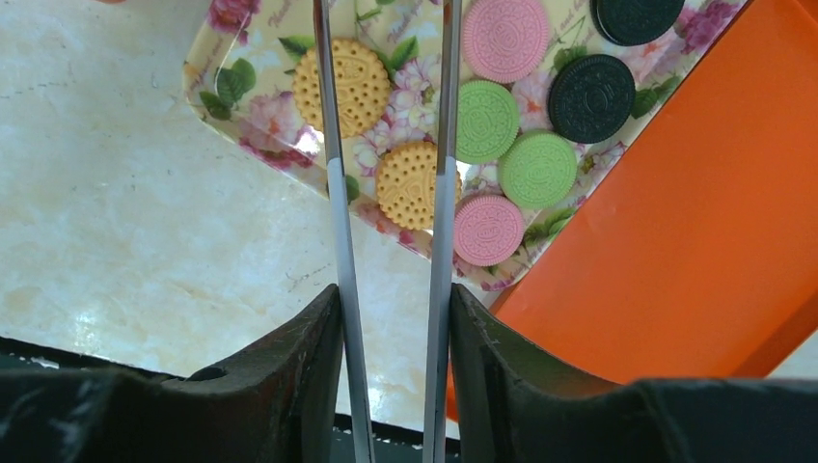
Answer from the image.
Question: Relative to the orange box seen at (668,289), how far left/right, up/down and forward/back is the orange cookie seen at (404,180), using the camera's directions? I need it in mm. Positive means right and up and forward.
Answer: [-181, 67, -57]

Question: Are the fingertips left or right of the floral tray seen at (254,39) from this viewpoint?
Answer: right

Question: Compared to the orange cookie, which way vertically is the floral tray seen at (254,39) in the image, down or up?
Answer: up

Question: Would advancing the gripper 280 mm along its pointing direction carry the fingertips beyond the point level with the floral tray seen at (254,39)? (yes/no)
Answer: yes

